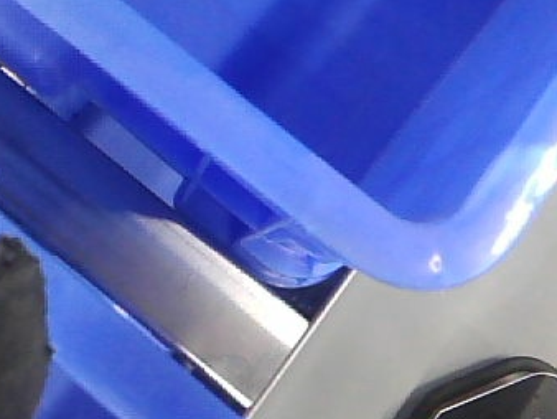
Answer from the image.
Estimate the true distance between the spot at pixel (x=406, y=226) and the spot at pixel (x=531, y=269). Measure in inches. ~39.6 in
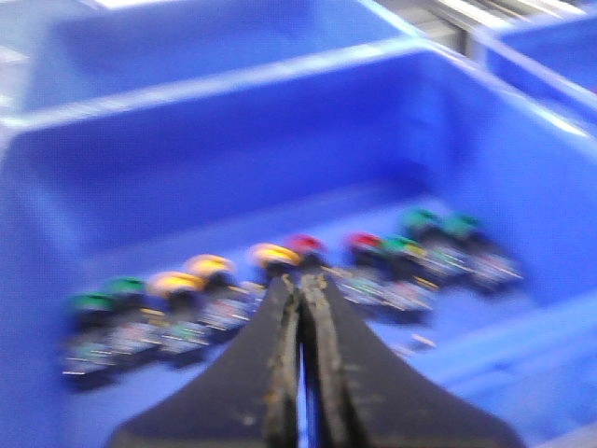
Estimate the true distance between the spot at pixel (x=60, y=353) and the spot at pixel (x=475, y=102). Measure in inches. ~16.3 in
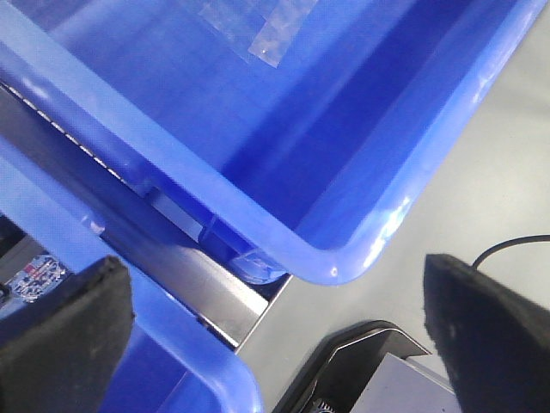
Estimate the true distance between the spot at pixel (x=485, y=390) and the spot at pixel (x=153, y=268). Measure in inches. ~10.2 in
